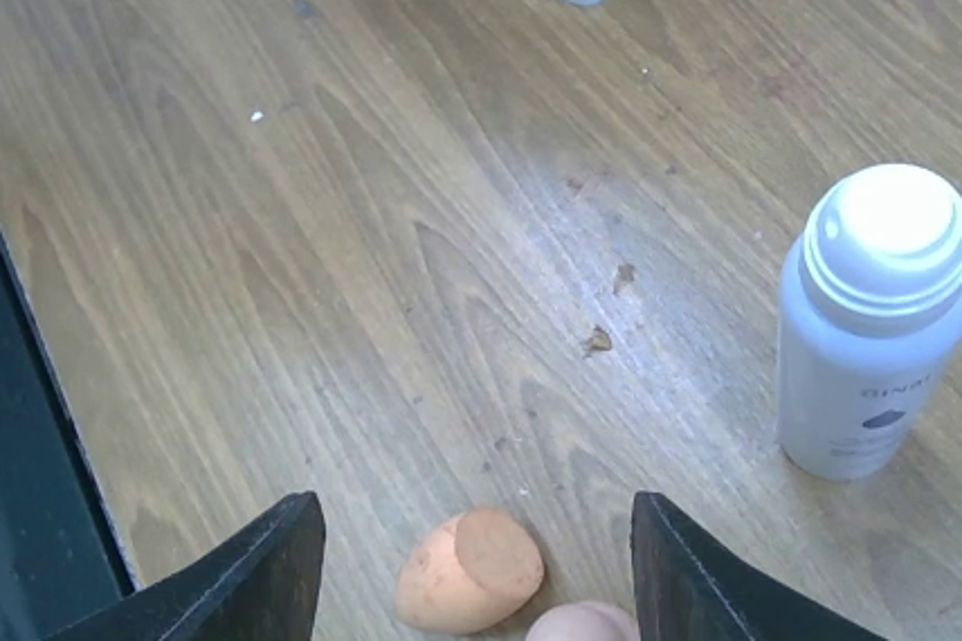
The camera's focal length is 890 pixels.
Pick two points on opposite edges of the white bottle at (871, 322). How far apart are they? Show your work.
True span ≈ 4.1 cm
Edge pixels: (782, 273), (944, 362)
Apparent span = √((944 − 782)² + (362 − 273)²) = 185 px
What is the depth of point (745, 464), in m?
0.317
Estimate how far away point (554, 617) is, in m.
0.277
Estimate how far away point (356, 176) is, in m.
0.402
